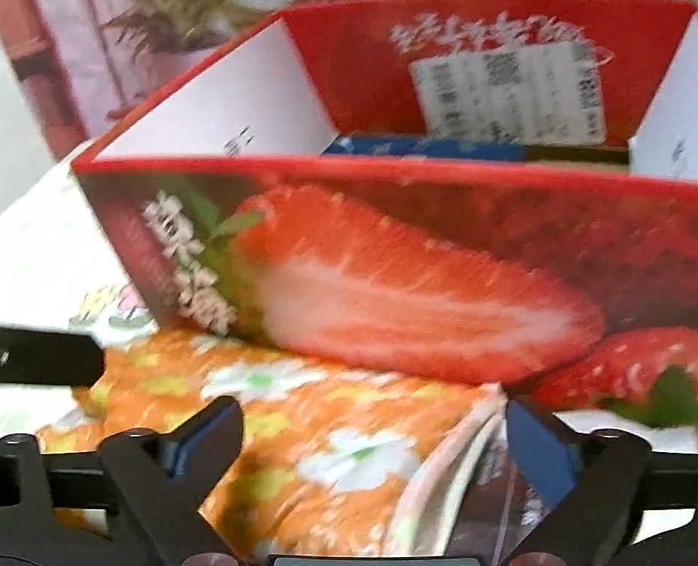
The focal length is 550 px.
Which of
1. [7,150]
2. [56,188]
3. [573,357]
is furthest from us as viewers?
[7,150]

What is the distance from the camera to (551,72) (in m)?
0.342

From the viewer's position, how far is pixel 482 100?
0.378 metres

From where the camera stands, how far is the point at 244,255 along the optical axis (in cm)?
24.0

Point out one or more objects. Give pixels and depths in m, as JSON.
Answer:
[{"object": "box", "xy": [439, 266], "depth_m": 0.198}]

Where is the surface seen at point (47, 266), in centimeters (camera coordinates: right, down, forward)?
(-25.9, -1.3, 42.7)

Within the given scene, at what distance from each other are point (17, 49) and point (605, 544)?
1093 mm

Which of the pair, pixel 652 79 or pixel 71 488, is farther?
pixel 652 79

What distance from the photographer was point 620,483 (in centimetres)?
7.3

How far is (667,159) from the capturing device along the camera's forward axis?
0.860 ft

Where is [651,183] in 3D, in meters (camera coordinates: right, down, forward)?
(0.087, -0.029, 0.142)

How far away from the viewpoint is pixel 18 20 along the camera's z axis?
76.4 cm

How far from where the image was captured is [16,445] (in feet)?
0.264

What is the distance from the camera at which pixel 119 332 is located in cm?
34.3

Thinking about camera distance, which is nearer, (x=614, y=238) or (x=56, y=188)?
(x=614, y=238)

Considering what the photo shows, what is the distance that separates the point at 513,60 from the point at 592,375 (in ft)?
0.781

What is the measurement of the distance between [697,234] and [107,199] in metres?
0.252

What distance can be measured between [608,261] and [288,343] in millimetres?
163
